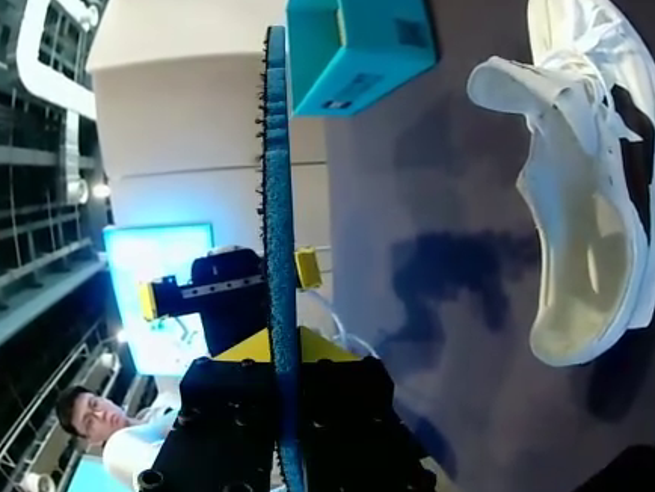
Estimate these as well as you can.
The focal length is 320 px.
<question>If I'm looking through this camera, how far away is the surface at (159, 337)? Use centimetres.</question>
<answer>Its depth is about 171.7cm.</answer>
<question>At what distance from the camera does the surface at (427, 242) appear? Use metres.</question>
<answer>Roughly 0.485m from the viewpoint.</answer>
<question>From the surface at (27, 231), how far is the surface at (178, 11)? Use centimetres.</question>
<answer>Approximately 563.8cm.</answer>
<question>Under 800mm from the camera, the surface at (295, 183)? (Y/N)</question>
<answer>N</answer>
